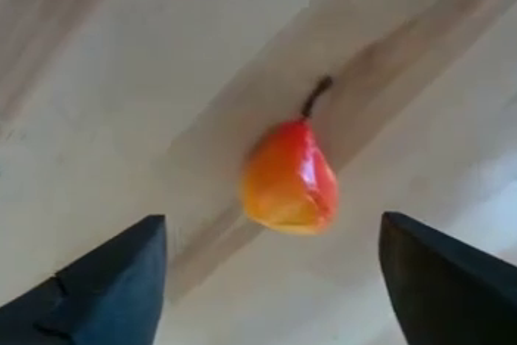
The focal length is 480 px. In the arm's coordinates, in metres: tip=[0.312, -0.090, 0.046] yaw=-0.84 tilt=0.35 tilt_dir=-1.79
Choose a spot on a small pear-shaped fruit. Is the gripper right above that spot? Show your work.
Small pear-shaped fruit: at (289, 179)
Where the gripper would land: (234, 111)
Offset right in the image ≈ 0.013 m
Offset up in the image ≈ -0.014 m
Image right, in the arm's axes = (cos(yaw), sin(yaw)) = (cos(-0.84), sin(-0.84)) = (0.667, -0.745)
Image up, in the arm's axes = (-sin(yaw), cos(yaw)) = (0.745, 0.667)
Move = offset right × image right + offset up × image up = 0.013 × (0.667, -0.745) + (-0.014) × (0.745, 0.667) = (-0.002, -0.019) m
Goal = tip + move = (0.312, -0.090) + (-0.002, -0.019) = (0.310, -0.109) m
Distance to move = √((-0.002)² + (-0.019)²) = 0.019 m
Lined up (within 0.02 m)? 0.019 < 0.02, so yes
